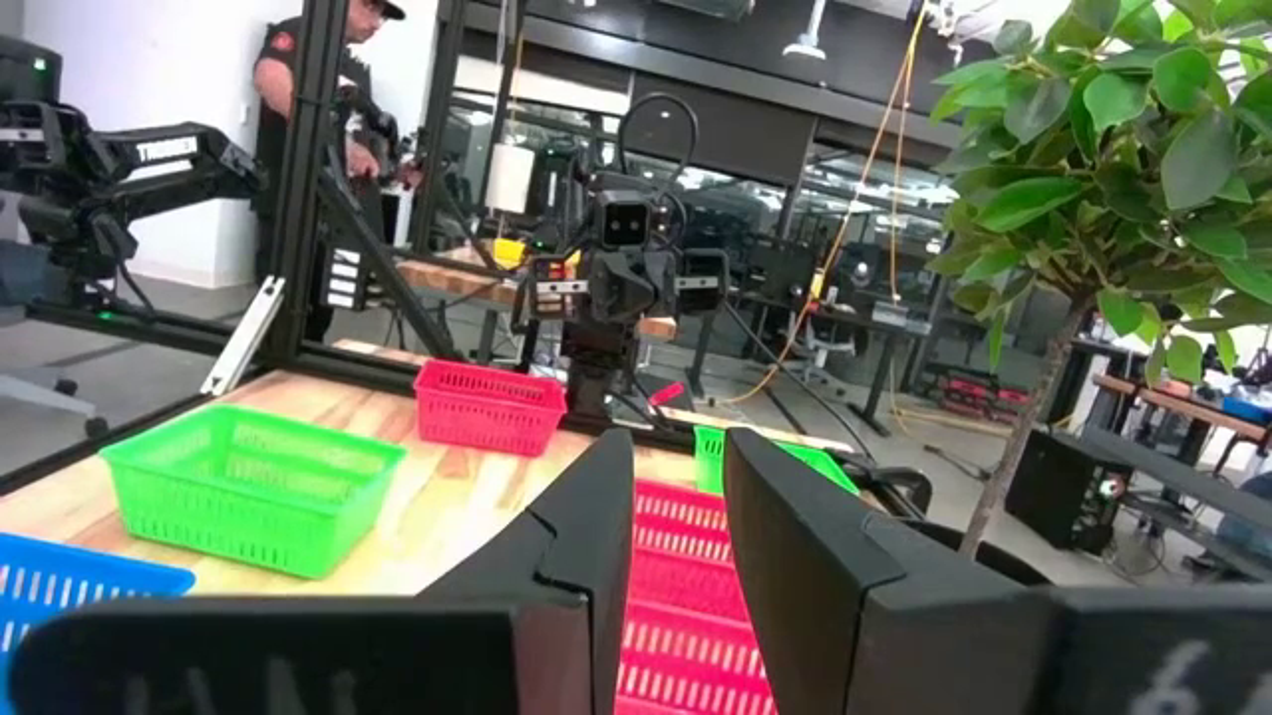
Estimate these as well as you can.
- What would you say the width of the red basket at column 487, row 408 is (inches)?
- 3.4in
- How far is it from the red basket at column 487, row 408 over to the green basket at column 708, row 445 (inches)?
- 9.7in
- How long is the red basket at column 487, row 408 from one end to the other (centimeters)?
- 14.1cm
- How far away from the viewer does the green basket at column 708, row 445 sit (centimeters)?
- 72.7cm
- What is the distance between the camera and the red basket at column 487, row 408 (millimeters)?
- 648mm
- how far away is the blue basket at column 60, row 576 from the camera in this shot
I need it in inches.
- 11.6in
